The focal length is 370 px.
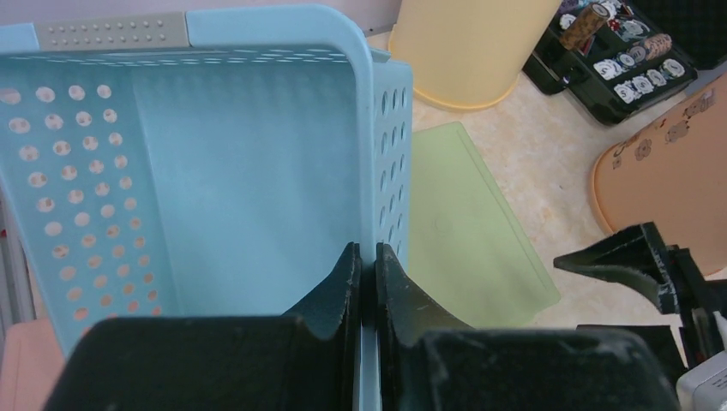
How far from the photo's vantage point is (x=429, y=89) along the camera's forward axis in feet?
1.980

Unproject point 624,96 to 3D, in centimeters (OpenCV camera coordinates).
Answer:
(42.8, -18.3, 61.5)

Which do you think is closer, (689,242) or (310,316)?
(310,316)

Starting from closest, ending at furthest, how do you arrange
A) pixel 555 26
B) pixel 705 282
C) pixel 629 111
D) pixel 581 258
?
pixel 705 282 → pixel 581 258 → pixel 629 111 → pixel 555 26

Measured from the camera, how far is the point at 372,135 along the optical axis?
0.115m

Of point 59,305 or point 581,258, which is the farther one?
point 581,258

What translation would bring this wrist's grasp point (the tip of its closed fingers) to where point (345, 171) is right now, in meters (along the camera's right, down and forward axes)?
(-0.012, -0.037, 0.047)

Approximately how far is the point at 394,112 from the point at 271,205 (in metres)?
0.103

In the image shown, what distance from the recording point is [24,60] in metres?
0.174

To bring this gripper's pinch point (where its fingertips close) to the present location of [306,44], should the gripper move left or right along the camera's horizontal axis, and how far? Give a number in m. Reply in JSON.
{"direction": "left", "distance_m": 0.019}

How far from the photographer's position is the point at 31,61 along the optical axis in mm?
177

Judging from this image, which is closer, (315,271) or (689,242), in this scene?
(315,271)

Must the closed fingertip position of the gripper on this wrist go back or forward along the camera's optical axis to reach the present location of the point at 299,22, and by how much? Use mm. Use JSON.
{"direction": "back", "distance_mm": 41}

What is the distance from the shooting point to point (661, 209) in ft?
1.580

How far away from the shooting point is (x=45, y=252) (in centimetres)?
19.0

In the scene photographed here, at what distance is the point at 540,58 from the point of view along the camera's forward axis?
0.678m

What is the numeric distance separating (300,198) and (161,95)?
102mm

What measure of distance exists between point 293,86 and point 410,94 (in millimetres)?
60

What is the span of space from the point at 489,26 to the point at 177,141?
42.3 cm

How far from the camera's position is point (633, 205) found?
0.515 metres

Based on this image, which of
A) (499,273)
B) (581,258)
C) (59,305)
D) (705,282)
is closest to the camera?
(59,305)

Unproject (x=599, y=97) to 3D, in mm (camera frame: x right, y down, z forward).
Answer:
(392, -185, 626)

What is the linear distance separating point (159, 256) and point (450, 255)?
306 mm

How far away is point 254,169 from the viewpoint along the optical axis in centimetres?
21.1

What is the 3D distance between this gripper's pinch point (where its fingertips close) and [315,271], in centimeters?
8.2

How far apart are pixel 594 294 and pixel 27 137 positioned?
2.021ft

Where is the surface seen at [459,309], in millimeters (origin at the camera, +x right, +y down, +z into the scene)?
(100, 117, 415)
